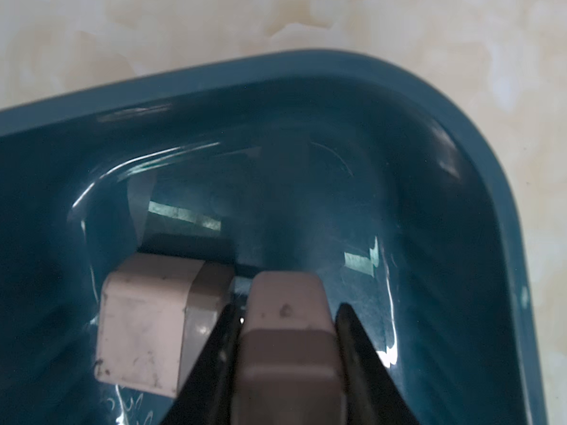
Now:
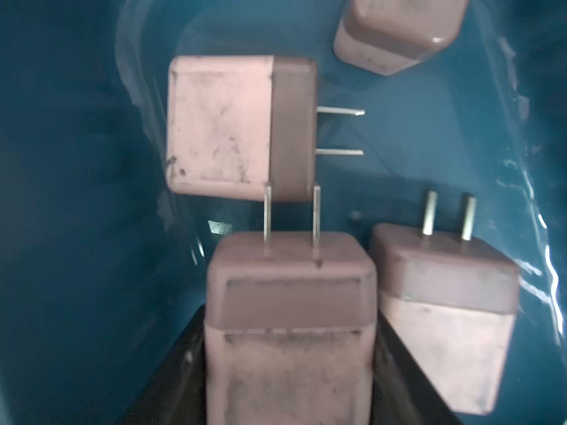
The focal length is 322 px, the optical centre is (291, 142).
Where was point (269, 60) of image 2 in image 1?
[184, 296]
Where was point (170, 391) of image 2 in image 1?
on the gripper
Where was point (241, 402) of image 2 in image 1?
out of view
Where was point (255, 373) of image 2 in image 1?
out of view
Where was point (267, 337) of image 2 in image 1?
out of view
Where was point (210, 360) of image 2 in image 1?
on the gripper
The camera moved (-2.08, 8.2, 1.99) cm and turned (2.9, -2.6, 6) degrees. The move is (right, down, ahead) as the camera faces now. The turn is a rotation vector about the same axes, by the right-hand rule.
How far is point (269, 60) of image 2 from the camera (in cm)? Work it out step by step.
Same point in image 1: (184, 296)
Lens distortion: small, but non-square pixels can throw off triangulation
Estimated depth ≈ 9.1 cm
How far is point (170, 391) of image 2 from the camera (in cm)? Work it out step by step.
Same point in image 1: it moves with the camera, so can't triangulate
Estimated depth ≈ 6.4 cm
